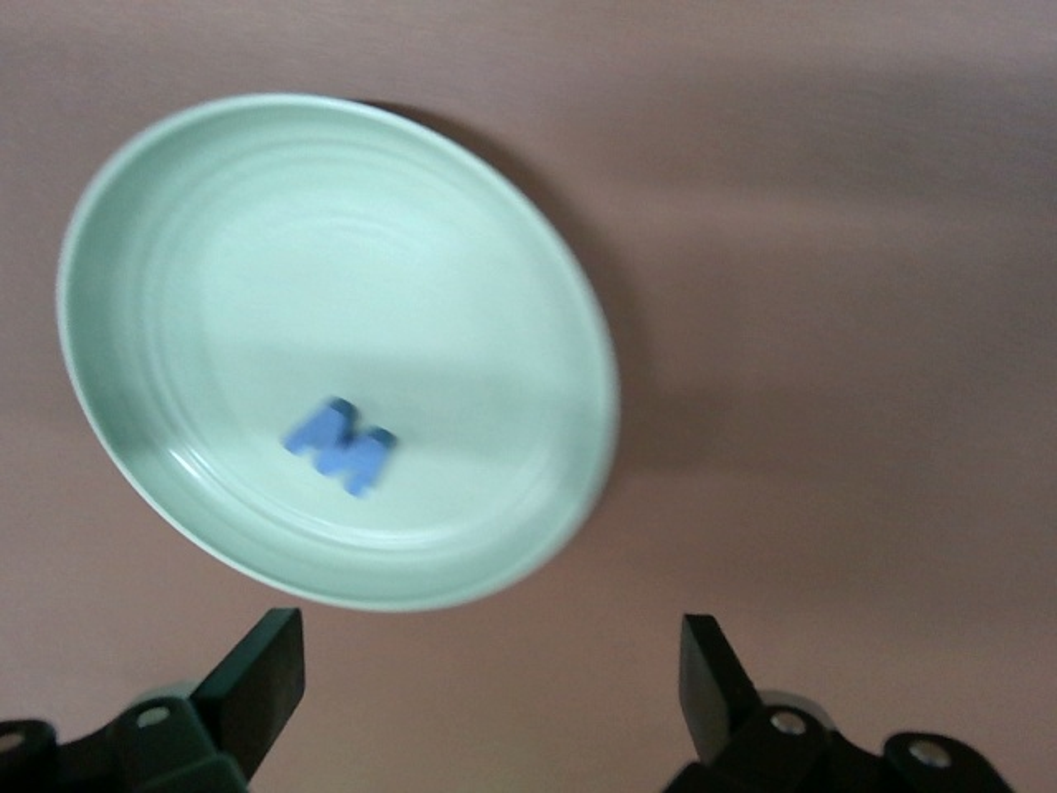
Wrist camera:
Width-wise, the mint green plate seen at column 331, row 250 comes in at 19.7 centimetres.
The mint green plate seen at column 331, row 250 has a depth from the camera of 22.7 centimetres.
